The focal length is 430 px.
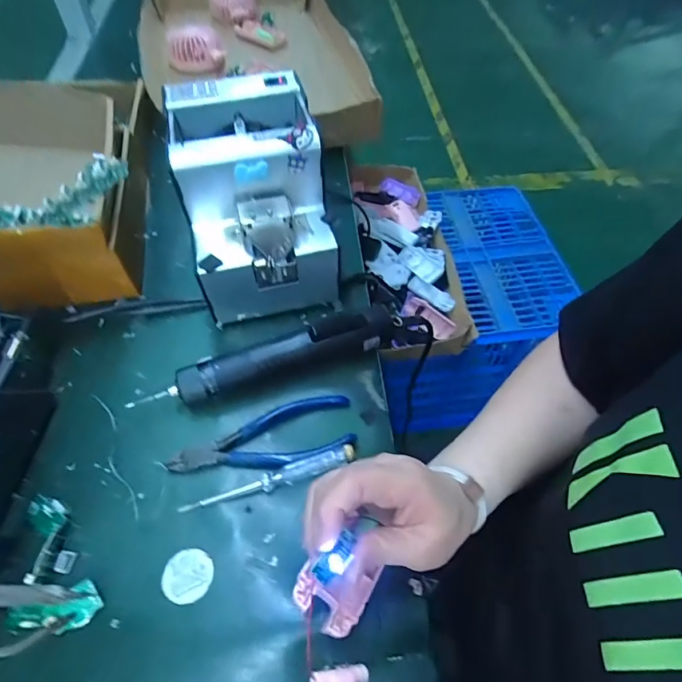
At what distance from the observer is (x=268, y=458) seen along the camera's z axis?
0.35 meters

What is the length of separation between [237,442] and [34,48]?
80.1 centimetres

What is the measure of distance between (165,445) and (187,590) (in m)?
0.11

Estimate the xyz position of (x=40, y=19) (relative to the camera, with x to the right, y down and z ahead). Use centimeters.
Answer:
(-48.2, -51.6, 69.7)

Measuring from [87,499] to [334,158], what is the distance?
492mm

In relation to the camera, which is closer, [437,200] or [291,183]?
[291,183]

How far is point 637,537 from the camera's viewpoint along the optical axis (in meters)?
0.21

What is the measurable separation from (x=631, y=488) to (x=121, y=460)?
348 mm

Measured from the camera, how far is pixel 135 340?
1.367 feet

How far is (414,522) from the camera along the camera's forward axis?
27.2 cm

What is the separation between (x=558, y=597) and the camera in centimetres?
25.8

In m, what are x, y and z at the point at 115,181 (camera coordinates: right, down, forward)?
(-0.201, -0.143, 0.387)

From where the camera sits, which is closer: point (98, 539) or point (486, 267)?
point (98, 539)

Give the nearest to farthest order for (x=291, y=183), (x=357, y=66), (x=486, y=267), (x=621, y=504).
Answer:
(x=621, y=504)
(x=291, y=183)
(x=357, y=66)
(x=486, y=267)

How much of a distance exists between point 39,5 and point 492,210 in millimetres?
946

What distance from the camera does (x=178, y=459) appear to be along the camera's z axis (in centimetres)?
35.1

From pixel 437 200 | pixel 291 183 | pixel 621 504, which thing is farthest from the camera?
pixel 437 200

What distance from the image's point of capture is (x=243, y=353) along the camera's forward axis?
1.232 ft

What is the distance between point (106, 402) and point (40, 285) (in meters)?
0.14

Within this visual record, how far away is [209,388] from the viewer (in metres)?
0.36

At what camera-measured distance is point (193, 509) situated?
1.094ft

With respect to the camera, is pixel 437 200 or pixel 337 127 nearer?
pixel 337 127

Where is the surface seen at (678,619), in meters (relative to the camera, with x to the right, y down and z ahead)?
(0.152, 0.125, 0.195)
